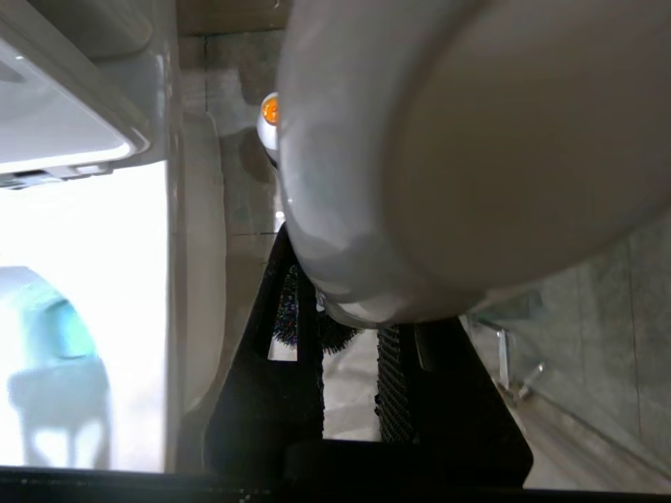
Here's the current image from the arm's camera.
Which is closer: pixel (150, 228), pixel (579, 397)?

pixel (150, 228)

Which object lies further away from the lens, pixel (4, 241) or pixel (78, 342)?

pixel (78, 342)

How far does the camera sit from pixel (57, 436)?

about 50.4 cm

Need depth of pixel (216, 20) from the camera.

about 81.9 cm

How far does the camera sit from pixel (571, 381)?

about 75.6 cm

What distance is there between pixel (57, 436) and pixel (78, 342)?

about 11.3 cm

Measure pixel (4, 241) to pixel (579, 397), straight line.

about 82.1 cm

